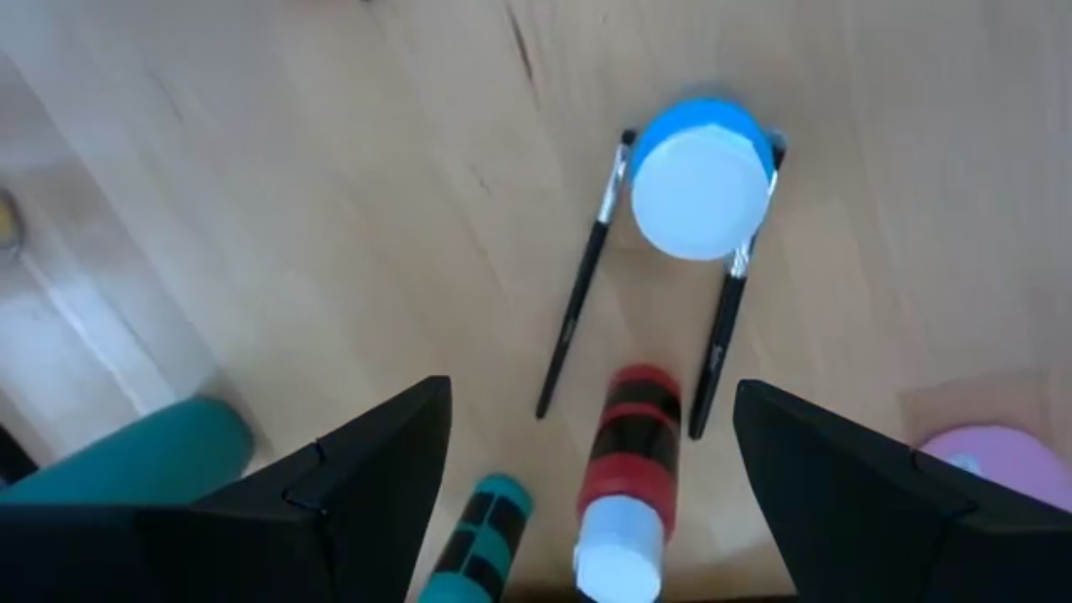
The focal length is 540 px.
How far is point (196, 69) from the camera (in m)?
0.240
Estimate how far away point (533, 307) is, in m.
0.244
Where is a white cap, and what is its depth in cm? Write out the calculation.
Location: (620, 543)
Edge pixels: (575, 549), (662, 549)
Apparent span = 662 − 575 = 87 px
Physical span ≈ 2.6 cm
Distance from the camera = focal length × physical span / apparent span = 540 × 2.6 / 87 = 16.1 cm
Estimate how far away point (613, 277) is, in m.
0.228
